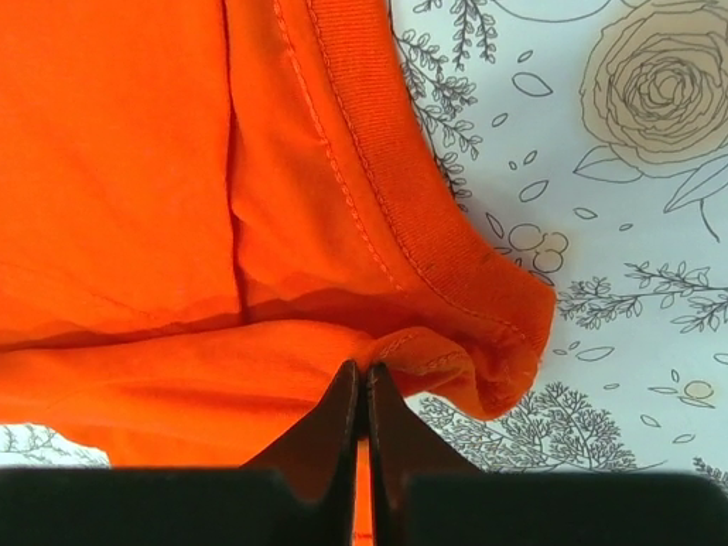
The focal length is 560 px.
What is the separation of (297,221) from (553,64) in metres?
0.08

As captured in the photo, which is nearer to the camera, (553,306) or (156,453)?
(553,306)

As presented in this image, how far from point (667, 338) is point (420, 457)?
0.366 feet

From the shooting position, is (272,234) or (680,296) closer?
(680,296)

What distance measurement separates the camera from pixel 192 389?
0.22 m

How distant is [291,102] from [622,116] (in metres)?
0.08

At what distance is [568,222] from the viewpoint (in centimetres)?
15.1

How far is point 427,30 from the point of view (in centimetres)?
13.8

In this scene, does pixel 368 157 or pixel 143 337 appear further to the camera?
pixel 143 337

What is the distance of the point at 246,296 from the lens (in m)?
0.20

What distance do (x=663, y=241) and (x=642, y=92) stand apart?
4.0cm

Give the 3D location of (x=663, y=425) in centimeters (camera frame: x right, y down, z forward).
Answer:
(9.7, 4.9, 17.5)

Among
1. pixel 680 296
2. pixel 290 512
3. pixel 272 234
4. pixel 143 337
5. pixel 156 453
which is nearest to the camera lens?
pixel 290 512

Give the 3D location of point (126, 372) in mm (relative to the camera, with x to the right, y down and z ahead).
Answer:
(-100, 42, 232)

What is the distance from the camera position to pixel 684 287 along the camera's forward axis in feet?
0.49

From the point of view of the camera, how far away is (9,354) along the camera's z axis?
0.27 metres

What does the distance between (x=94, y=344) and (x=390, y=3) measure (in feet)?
0.65

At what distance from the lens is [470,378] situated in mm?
171

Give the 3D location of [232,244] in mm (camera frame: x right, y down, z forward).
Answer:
(-44, -9, 186)

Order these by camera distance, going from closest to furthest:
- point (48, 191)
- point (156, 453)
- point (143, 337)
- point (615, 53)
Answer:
point (615, 53) < point (48, 191) < point (143, 337) < point (156, 453)

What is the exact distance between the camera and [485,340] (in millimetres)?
171

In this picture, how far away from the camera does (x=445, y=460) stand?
3.21 inches

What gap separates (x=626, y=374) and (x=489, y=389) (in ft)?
0.14
